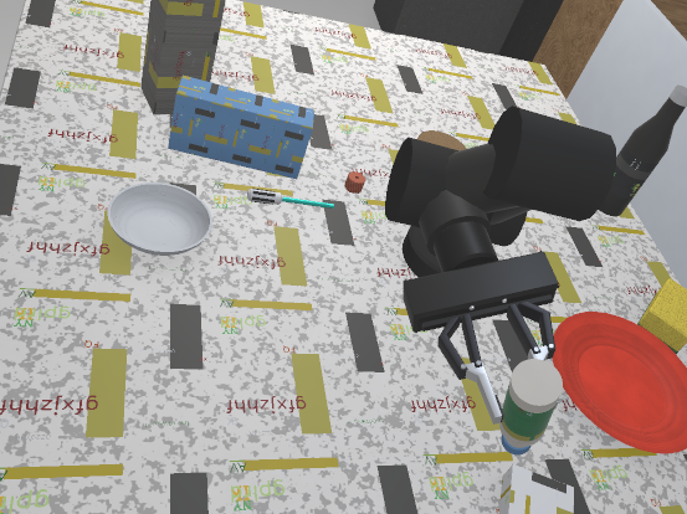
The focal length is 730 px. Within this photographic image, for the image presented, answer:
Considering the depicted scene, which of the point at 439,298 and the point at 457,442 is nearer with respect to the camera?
the point at 439,298

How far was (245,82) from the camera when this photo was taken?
3.752ft

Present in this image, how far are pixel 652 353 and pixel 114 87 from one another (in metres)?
0.82

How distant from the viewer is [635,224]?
1184 mm

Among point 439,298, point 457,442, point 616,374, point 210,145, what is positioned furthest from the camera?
point 210,145

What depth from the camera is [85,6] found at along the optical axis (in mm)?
1162

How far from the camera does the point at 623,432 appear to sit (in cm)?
83.5

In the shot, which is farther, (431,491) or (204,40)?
(204,40)

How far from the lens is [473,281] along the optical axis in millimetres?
720

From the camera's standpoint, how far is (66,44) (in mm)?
1081

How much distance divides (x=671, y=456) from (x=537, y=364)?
1.189ft

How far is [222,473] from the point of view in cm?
68.5

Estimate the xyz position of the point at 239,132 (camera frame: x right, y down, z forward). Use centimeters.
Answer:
(-13.5, -16.2, 96.0)

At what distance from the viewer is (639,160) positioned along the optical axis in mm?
1104

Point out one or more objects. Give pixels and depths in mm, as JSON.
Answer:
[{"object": "bottle", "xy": [529, 404], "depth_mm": 589}, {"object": "bowl", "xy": [159, 219], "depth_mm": 883}]

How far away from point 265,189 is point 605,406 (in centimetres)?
51.6

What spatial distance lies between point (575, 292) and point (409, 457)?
15.88 inches

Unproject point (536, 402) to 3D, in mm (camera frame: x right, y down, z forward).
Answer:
(158, 120, 589)
